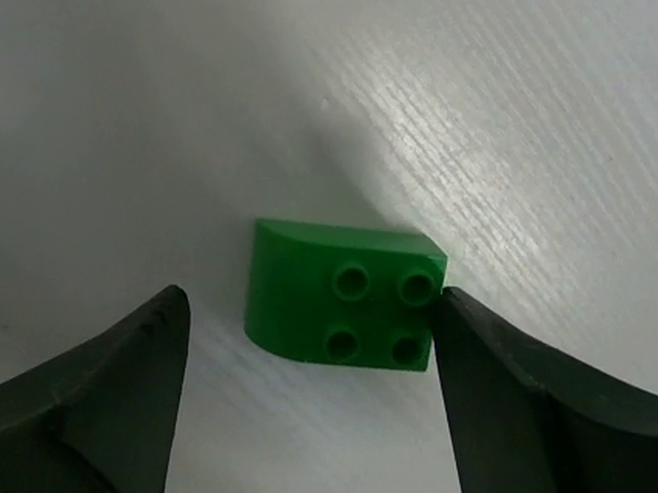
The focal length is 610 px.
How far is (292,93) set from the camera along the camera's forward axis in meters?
0.15

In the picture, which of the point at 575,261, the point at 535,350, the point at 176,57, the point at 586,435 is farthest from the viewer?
the point at 575,261

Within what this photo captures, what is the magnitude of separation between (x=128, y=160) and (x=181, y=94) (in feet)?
0.07

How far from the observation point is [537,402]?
0.269 feet

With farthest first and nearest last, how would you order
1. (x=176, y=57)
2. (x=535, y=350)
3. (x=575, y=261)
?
(x=575, y=261) → (x=176, y=57) → (x=535, y=350)

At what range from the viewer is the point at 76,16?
0.14 metres

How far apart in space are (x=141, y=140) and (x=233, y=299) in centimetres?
4.8

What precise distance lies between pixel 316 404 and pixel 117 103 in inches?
3.85

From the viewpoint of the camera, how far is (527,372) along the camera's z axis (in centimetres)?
9.1

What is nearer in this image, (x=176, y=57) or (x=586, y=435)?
(x=586, y=435)

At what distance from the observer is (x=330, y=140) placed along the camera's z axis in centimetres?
15.5

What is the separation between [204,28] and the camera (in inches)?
5.64

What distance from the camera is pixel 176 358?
0.13 meters

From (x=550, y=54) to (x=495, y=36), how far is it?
0.02 meters

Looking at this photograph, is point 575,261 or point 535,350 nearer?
point 535,350

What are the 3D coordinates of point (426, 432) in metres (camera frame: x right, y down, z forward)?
(0.028, 0.054, 0.182)

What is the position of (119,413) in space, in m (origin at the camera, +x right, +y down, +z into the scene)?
(-0.033, 0.026, 0.096)

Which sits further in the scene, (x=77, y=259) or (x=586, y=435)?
(x=77, y=259)

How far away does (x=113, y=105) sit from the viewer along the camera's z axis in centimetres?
14.6

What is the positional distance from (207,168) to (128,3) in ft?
0.14

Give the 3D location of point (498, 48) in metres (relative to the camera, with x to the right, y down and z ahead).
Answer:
(0.043, -0.051, 0.153)

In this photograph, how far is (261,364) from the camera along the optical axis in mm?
170
